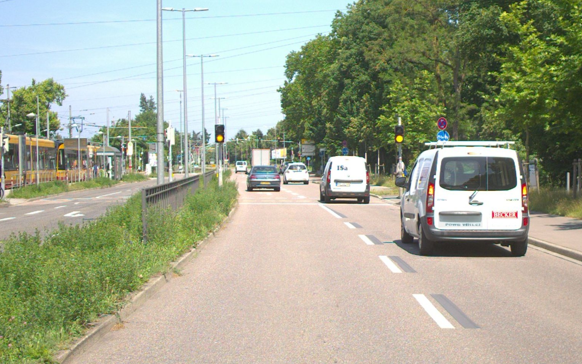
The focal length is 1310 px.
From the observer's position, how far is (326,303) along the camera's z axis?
1410 centimetres

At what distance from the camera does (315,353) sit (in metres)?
10.5

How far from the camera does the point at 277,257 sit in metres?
20.4

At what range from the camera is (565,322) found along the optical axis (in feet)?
41.6

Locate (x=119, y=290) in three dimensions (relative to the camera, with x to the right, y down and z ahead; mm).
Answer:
(-1548, 975, 11793)

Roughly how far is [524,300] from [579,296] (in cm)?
85

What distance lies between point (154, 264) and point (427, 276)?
145 inches

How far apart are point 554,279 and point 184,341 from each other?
7569 mm

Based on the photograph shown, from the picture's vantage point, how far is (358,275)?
17464 mm

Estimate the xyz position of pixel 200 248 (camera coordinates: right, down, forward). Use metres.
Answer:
(-1.42, 1.04, 20.42)

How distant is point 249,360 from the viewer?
10093 mm

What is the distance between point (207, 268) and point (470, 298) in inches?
187

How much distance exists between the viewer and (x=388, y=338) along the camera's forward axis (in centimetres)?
1136

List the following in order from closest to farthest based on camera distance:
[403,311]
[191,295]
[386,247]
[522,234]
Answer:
[403,311]
[191,295]
[522,234]
[386,247]

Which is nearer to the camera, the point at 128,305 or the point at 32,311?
the point at 32,311

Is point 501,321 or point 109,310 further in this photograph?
point 501,321

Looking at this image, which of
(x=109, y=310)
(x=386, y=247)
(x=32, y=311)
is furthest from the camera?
(x=386, y=247)

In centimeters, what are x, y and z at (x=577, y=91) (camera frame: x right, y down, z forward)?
(735, -229, 3333)

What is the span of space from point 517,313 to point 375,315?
1.53 metres

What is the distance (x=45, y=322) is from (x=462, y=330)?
3.88 metres

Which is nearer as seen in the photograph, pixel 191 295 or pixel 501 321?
pixel 501 321

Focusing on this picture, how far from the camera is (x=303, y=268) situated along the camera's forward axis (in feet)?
60.5

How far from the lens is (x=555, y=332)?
11936 millimetres
